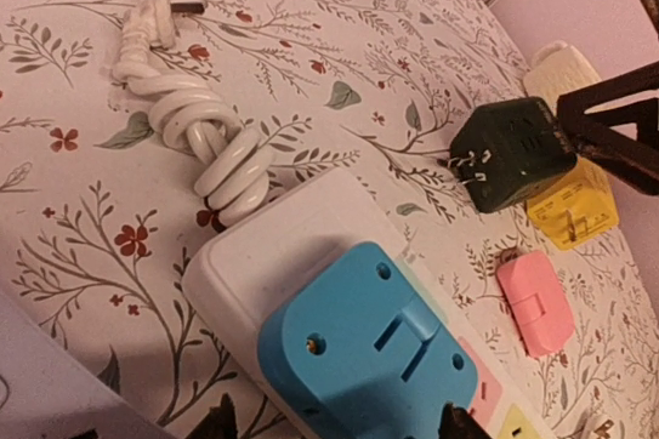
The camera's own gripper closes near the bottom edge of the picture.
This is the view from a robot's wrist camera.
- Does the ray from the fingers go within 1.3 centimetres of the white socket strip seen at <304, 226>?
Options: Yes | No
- No
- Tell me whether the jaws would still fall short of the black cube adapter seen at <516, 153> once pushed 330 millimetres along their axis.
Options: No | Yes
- No
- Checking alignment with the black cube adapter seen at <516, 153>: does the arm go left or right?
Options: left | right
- right
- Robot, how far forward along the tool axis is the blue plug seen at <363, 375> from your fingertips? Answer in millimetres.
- 14 millimetres
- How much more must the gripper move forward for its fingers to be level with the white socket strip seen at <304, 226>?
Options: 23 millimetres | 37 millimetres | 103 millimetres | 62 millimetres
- 62 millimetres
